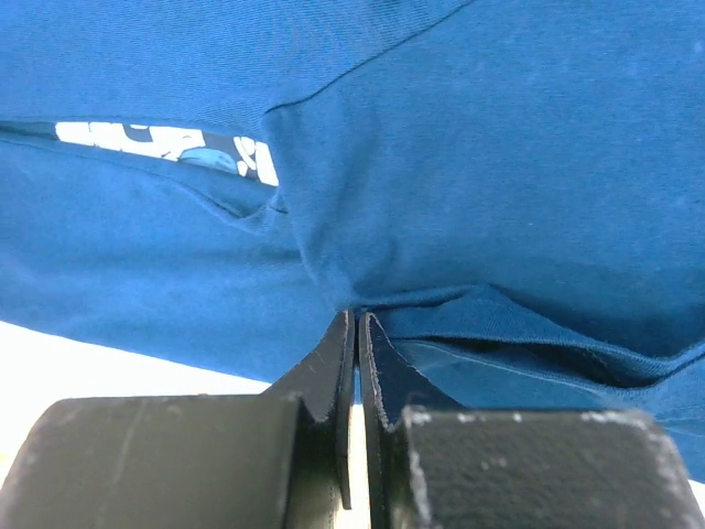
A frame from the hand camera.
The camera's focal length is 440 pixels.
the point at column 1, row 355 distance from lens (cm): 27.3
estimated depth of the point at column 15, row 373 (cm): 27.4
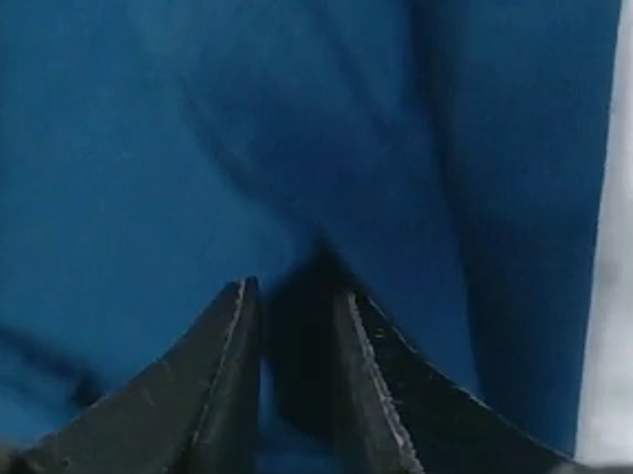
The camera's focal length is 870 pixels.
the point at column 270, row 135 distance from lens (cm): 15.4
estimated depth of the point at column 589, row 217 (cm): 14.4
